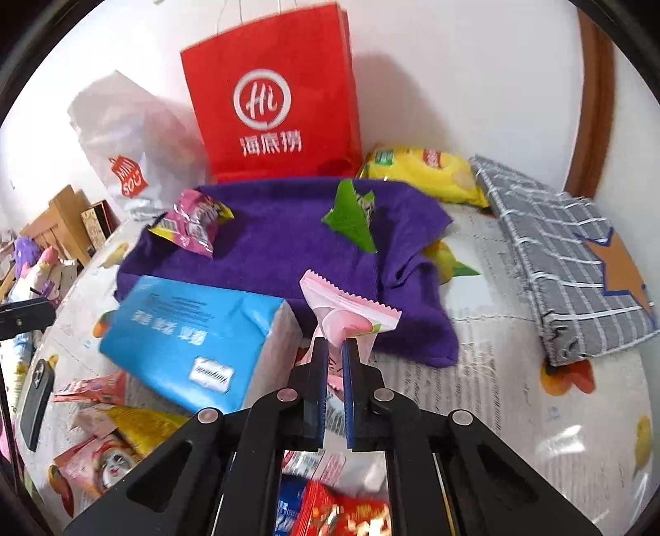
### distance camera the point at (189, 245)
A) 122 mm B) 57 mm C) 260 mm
C)

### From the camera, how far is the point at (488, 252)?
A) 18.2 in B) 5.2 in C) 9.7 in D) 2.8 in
C)

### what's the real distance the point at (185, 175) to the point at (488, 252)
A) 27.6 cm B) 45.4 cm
B)

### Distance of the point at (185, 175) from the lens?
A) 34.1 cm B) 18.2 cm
A)

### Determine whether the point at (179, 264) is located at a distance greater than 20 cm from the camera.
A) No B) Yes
B)

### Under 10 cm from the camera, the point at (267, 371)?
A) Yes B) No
B)

